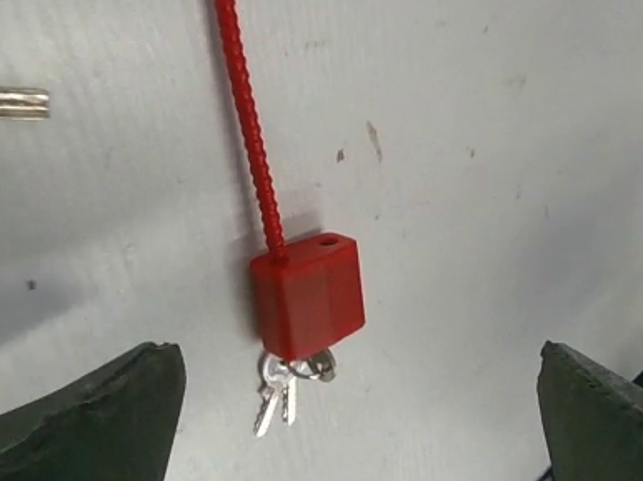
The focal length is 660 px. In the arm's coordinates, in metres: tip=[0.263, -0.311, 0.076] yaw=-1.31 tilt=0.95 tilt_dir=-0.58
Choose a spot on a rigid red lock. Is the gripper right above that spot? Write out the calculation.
Rigid red lock: pixel (307, 293)
Where the gripper would land: (205, 291)
Gap right in the image ≈ 0.024 m
Gap up in the image ≈ -0.002 m
Image right, in the arm's axes = (cos(yaw), sin(yaw)) = (cos(-1.31), sin(-1.31)) = (0.258, -0.966)
Image up, in the arm's axes = (-sin(yaw), cos(yaw)) = (0.966, 0.258)
Move = gap right · image right + gap up · image up = 0.024 · (0.258, -0.966) + (-0.002) · (0.966, 0.258) = (0.004, -0.024) m
Goal = tip + move = (0.263, -0.311) + (0.004, -0.024) = (0.267, -0.335) m
Length of the move = √(0.004² + (-0.024)²) = 0.024 m
Lined up (within 0.02 m)? 0.024 ≥ 0.02, so no
